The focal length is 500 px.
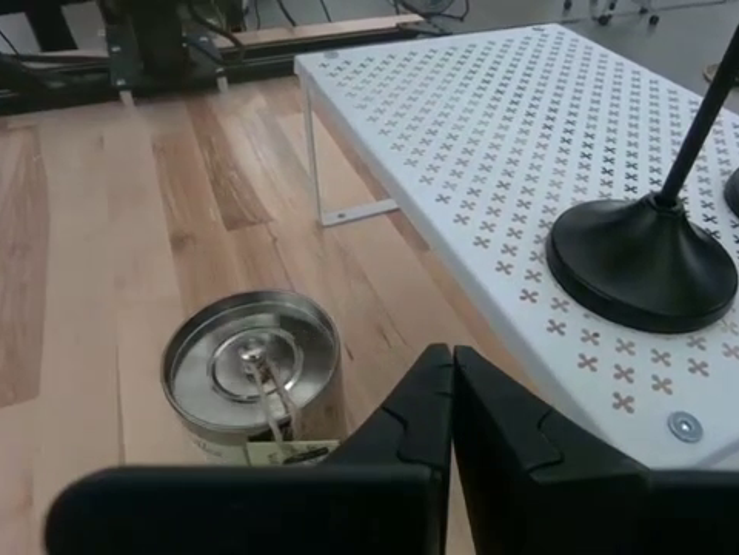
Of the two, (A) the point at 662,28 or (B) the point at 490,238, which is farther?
(A) the point at 662,28

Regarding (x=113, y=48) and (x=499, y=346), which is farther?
(x=113, y=48)

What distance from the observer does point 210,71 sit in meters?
0.605

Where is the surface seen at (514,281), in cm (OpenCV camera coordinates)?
(5.3, 0.1, 18.1)

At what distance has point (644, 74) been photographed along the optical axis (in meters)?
0.323

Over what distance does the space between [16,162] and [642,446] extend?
569mm

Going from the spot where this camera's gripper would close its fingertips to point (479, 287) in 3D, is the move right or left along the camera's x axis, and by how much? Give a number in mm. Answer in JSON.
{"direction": "right", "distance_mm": 22}

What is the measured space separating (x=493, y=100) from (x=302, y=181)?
0.230m

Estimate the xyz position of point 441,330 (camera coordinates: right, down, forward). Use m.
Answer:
(0.049, 0.036, 0.342)

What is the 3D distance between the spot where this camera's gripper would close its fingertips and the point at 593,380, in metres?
0.066

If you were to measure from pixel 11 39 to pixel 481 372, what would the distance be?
975 mm

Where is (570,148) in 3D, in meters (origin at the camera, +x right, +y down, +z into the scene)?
(0.103, -0.066, 0.252)

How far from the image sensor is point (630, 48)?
3.079 meters

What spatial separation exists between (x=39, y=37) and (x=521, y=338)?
96.9cm

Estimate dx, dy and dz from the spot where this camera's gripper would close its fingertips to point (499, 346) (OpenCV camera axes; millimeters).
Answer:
(69, 26, 224)

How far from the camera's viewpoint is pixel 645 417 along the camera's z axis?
5.49 inches

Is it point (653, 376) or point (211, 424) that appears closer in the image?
point (653, 376)

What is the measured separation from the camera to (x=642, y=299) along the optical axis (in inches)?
6.29

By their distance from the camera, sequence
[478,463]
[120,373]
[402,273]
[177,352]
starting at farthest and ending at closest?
[402,273]
[120,373]
[177,352]
[478,463]

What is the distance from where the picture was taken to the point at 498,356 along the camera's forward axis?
325mm

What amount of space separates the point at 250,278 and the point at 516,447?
337 millimetres

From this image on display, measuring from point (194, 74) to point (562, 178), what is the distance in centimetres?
50.7

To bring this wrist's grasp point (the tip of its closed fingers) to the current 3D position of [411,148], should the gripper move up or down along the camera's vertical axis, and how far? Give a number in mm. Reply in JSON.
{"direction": "up", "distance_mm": 83}

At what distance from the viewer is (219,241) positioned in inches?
16.26

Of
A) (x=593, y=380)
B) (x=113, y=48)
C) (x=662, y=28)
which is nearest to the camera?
(x=593, y=380)

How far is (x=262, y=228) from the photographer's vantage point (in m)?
0.425

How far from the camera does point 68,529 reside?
0.123 ft
